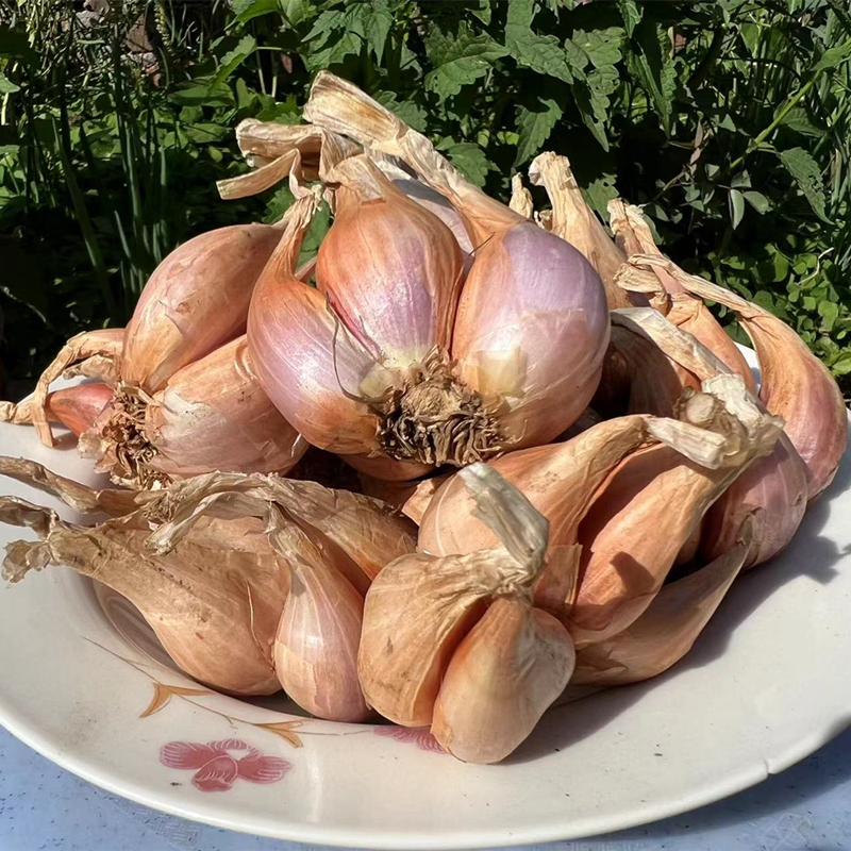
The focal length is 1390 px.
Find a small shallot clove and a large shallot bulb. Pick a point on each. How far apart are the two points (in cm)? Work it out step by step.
Small shallot clove: at (469, 634), depth ≈ 34.3 cm
Large shallot bulb: at (494, 315), depth ≈ 37.1 cm
Gap in the image plane ≈ 8.1 cm
Depth gap = 37.1 − 34.3 = 2.8 cm
Straight-line distance = √(gap in the image plane² + depth gap²) = √(8.1² + 2.8²) = 8.6 cm
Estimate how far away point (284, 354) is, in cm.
38.0
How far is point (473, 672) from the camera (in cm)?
33.8
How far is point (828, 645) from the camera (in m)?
0.377
